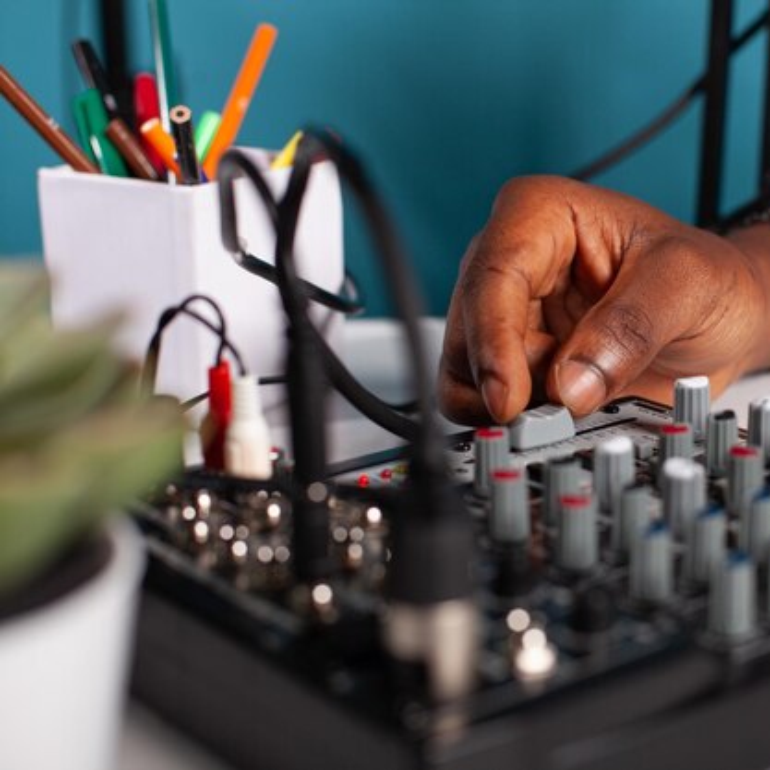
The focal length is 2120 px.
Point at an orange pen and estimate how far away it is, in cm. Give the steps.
Location: (240, 96)
Edges: (207, 176), (270, 24)
Size in the image = sqrt((270 - 207)**2 + (176 - 24)**2) = 165 px
Physical size ~ 5.9 cm
Distance from the camera = focal length * physical size / size in the image = 2120 * 5.9 / 165 = 75.8 cm
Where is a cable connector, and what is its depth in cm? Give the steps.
Location: (216, 416)
Edges: (211, 469), (222, 360)
Size in the image = sqrt((222 - 211)**2 + (469 - 360)**2) = 110 px
Physical size ~ 3.1 cm
Distance from the camera = focal length * physical size / size in the image = 2120 * 3.1 / 110 = 59.7 cm
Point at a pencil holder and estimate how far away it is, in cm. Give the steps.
Location: (180, 263)
Edges: (47, 248), (338, 285)
Size in the image = sqrt((338 - 47)**2 + (285 - 248)**2) = 293 px
Physical size ~ 9.8 cm
Distance from the camera = focal length * physical size / size in the image = 2120 * 9.8 / 293 = 70.9 cm
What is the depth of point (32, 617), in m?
0.442
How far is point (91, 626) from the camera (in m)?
0.450
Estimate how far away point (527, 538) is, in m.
0.543
